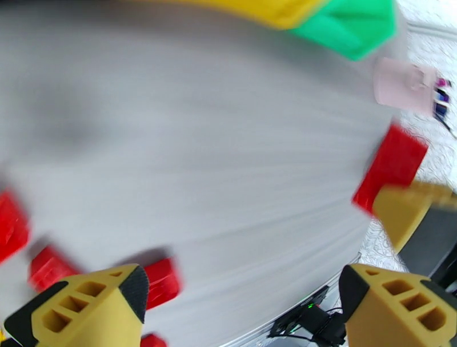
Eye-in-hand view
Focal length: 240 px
> Starting from the centre of the picture, which direction leads away from the green bin @ column 364, row 18, left or right?
Left.
> Should someone behind the camera, looking the same way, grab the green bin @ column 364, row 18 with their left or right hand to avoid reaching across their body?
Right.
